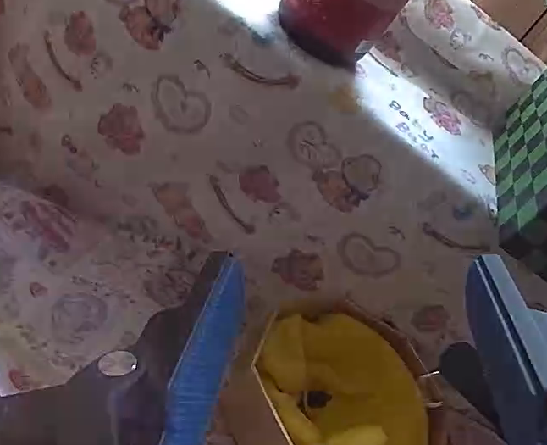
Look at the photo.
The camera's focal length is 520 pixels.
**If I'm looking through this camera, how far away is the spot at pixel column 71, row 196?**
Approximately 33.6 cm

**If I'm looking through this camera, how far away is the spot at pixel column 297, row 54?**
Approximately 24.7 cm

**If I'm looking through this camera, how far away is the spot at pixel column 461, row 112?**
Approximately 31.3 cm

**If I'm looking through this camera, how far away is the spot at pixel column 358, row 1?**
Approximately 22.9 cm

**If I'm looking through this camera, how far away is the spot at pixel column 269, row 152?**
Approximately 27.0 cm

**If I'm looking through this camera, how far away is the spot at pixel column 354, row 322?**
Approximately 30.7 cm

